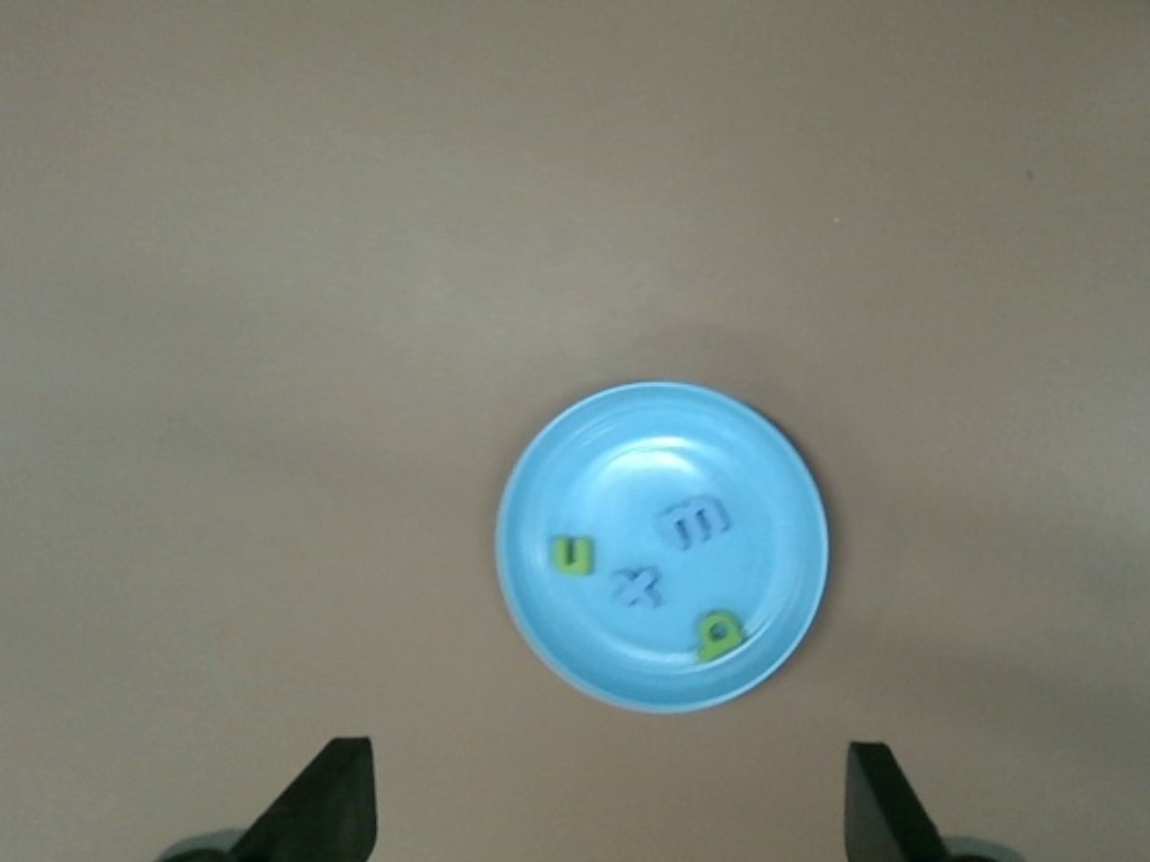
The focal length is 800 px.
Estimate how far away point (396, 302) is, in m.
0.521
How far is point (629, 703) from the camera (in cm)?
48.9
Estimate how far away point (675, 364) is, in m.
0.495
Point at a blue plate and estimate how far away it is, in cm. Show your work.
Location: (664, 532)
Opposite edges: (497, 546), (828, 546)
Size in the image = 828 - 497 = 331 px
Actual size: about 20.1 cm
Distance = focal length * actual size / size in the image = 800 * 20.1 / 331 = 48.6 cm
